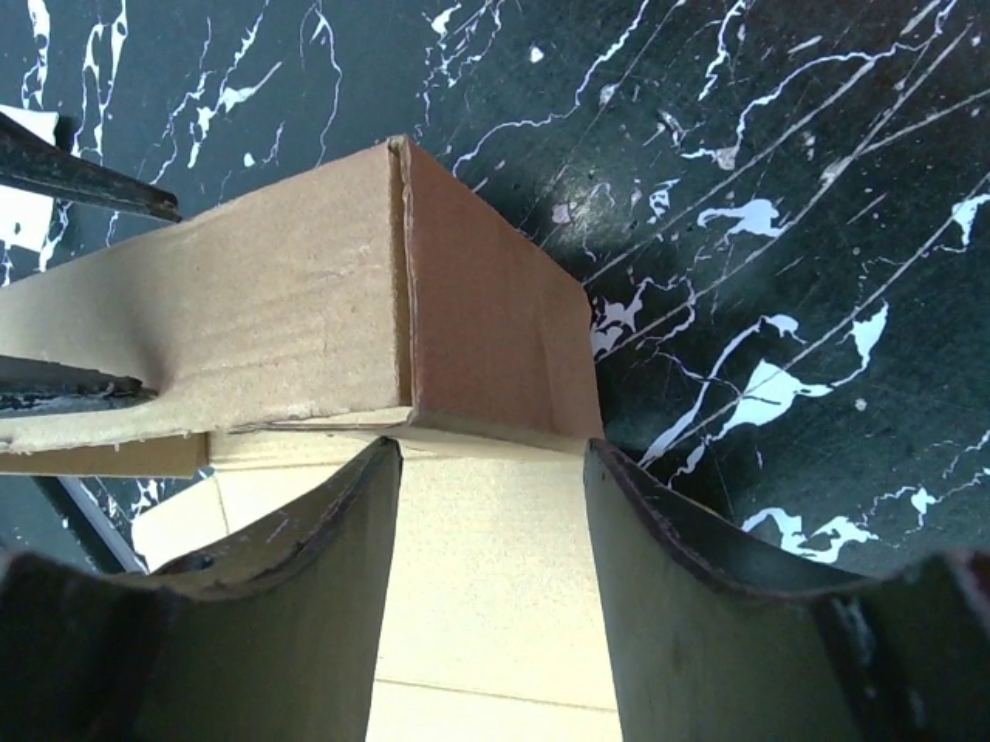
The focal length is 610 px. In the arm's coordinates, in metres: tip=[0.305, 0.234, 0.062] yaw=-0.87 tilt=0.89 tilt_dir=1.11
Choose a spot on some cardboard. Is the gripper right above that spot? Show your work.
Cardboard: at (356, 297)
Going straight down, the gripper lands at: (525, 443)
Offset right in the picture ≈ -0.005 m
Offset up in the picture ≈ 0.037 m
Picture right, in the arm's axes = (cos(yaw), sin(yaw)) = (cos(-0.87), sin(-0.87)) = (0.645, -0.764)
Picture up, in the arm's axes = (-sin(yaw), cos(yaw)) = (0.764, 0.645)
Move = offset right * picture right + offset up * picture up = -0.005 * (0.645, -0.764) + 0.037 * (0.764, 0.645) = (0.025, 0.028) m
Goal = tip + move = (0.305, 0.234) + (0.025, 0.028) = (0.330, 0.262) m
Length of the move = sqrt(0.025^2 + 0.028^2) = 0.038 m
Lined up (within 0.02 m)? 0.038 >= 0.02, so no
